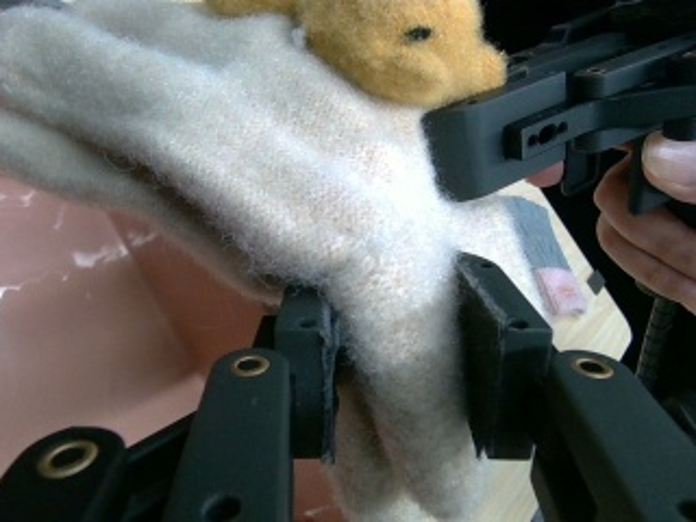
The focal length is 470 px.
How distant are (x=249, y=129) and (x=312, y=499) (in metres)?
0.181

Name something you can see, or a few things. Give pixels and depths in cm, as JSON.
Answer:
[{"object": "cream glove", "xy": [249, 185], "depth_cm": 8.3}]

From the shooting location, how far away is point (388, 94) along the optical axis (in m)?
0.114

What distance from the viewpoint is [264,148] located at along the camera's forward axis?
0.276 feet

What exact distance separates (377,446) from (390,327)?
0.084 ft

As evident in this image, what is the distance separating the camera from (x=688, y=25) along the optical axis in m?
0.133

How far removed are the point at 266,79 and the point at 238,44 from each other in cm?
2.2

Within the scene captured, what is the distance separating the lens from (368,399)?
0.290ft

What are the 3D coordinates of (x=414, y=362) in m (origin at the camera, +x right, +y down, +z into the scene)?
(0.012, 0.018, 0.085)

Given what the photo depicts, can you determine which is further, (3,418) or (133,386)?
(133,386)

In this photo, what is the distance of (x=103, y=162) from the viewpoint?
0.289ft

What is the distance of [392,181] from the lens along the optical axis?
0.108m

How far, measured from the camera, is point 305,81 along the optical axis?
0.310ft

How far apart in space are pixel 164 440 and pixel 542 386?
0.055 metres

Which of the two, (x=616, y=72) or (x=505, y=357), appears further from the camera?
(x=616, y=72)

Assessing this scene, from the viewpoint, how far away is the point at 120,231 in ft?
0.855

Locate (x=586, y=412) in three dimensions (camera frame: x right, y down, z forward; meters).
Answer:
(0.029, 0.019, 0.058)

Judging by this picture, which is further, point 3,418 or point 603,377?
point 3,418
